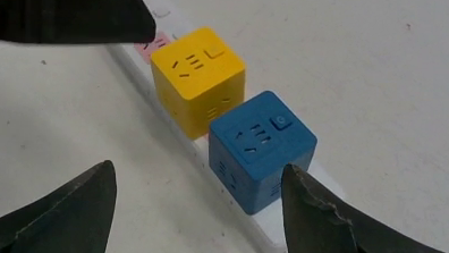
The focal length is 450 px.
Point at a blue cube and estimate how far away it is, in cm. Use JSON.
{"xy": [259, 136], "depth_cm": 31.8}
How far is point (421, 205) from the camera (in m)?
0.384
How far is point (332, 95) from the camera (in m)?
0.451
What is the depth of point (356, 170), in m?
0.403
